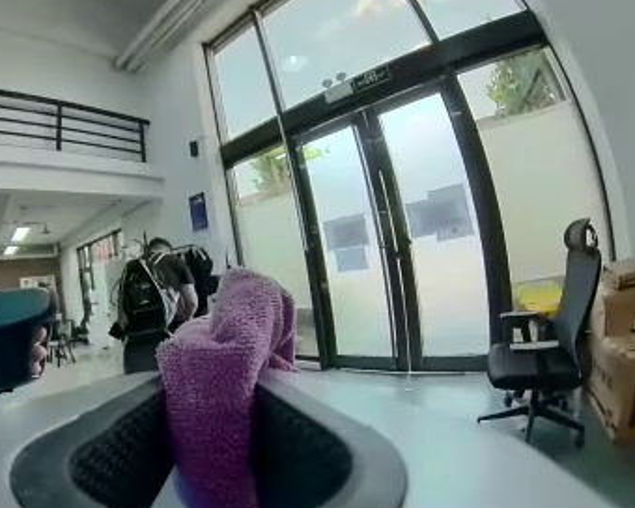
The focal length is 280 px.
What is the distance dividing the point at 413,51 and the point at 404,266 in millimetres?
1903

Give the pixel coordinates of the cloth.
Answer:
(221, 400)

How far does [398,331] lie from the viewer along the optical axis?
2651mm

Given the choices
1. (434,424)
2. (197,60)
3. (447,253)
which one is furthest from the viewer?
(197,60)

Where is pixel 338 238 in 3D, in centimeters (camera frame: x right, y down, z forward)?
(21.1, -15.3, 285.7)

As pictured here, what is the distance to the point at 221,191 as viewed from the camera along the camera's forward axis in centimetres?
312.3

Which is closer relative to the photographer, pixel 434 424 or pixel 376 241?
pixel 434 424

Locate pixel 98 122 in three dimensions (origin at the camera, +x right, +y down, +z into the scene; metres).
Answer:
(-2.715, -1.740, 2.656)

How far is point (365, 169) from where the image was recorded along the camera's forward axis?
8.778ft

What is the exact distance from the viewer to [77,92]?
7.935ft

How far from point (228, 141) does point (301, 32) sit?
1.573 m

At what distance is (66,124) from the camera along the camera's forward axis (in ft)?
7.586

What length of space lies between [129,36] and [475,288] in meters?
5.369

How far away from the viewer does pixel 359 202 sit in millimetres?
2740

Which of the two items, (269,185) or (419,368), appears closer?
(419,368)

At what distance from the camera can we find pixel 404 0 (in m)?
2.307

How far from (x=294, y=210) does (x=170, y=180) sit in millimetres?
1687

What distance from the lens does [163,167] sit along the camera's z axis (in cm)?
325.8
